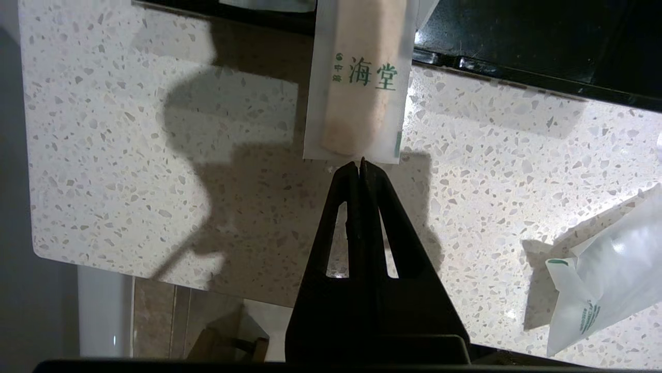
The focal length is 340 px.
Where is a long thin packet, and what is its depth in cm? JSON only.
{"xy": [359, 77], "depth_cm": 11.6}
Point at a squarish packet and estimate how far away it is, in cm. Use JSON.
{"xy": [605, 274], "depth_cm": 15.7}
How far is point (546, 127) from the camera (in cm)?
16.8
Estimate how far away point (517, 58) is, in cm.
15.0
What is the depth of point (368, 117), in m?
0.120
